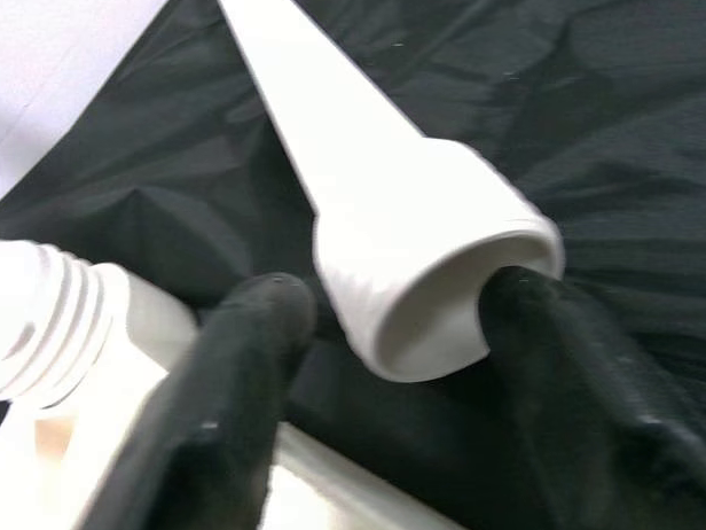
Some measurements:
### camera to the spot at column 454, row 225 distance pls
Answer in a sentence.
From where the picture was taken, the spot at column 454, row 225 is about 8.3 cm away.

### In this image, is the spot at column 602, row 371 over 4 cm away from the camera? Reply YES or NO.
YES

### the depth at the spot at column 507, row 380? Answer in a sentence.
The spot at column 507, row 380 has a depth from the camera of 9.0 cm.

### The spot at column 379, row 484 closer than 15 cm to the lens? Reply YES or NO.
YES

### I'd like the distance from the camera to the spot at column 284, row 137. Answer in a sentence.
The distance between the lens and the spot at column 284, row 137 is 14.1 cm.

